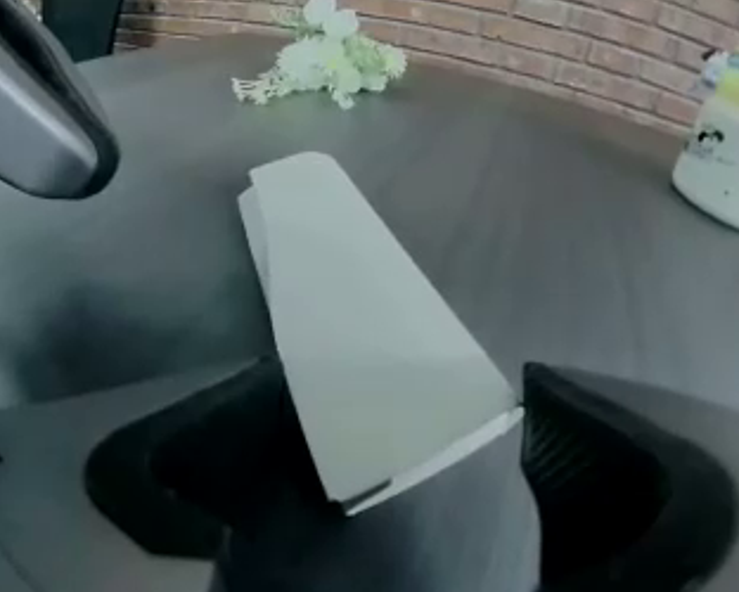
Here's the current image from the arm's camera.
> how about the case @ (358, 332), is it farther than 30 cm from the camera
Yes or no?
No
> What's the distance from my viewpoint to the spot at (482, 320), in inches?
6.4 in
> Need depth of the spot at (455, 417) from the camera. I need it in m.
0.116 m
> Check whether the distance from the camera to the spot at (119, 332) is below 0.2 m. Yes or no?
Yes
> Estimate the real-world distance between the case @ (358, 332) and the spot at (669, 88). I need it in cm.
83.7 cm
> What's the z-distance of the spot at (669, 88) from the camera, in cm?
50.9 cm
